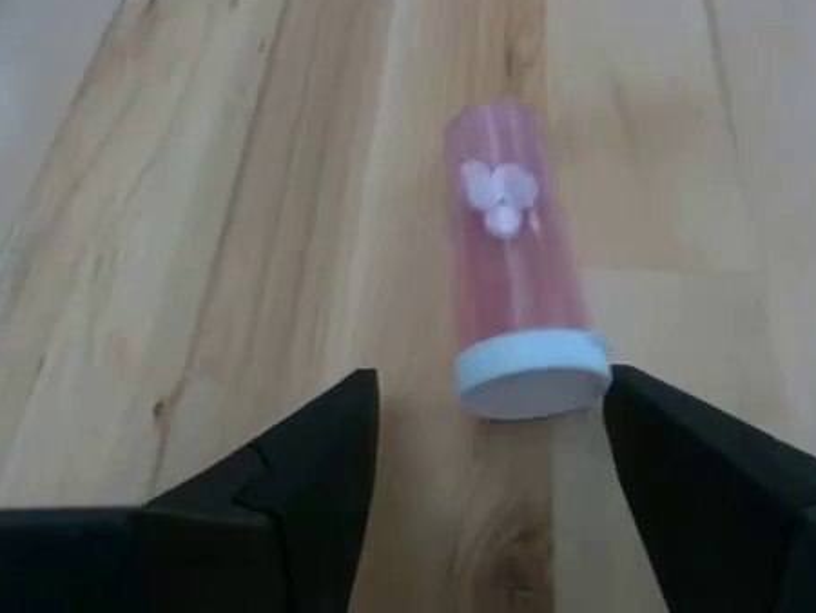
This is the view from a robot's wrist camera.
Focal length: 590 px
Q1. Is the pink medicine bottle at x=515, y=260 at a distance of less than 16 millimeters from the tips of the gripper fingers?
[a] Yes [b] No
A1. b

